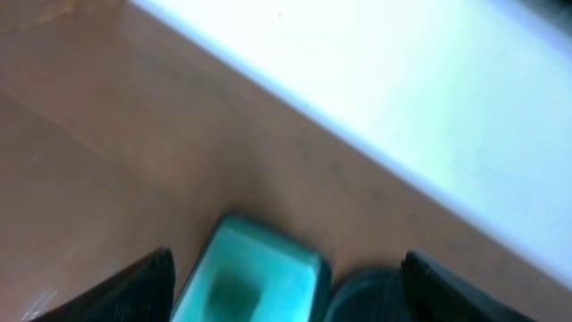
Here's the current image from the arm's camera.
Distance of point 23,31 from the lens?
0.480 metres

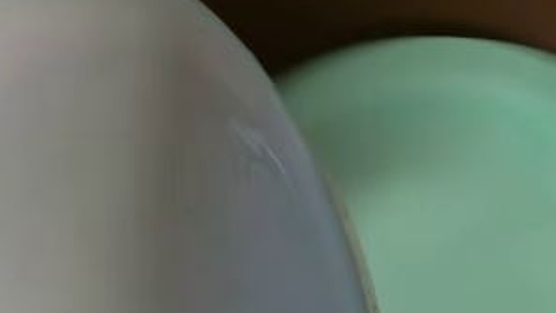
Distance of point 507,12 from the lens?
0.202 metres

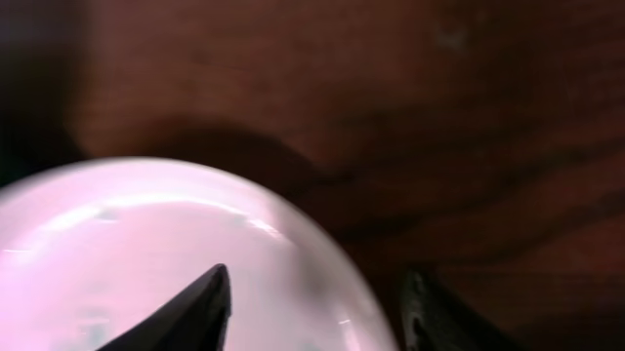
Distance of point 320,19 from the lens?
0.142 metres

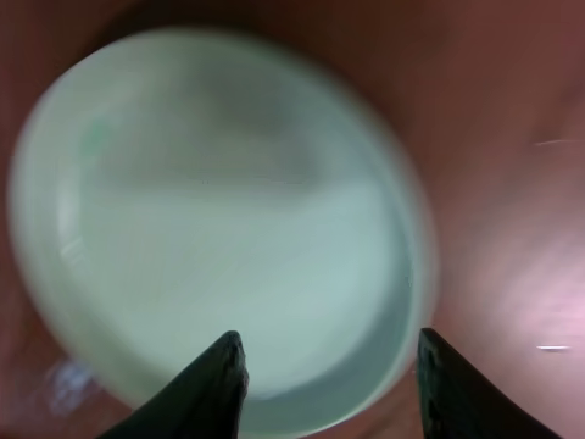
Distance of point 318,401 from the lens?
0.189 metres

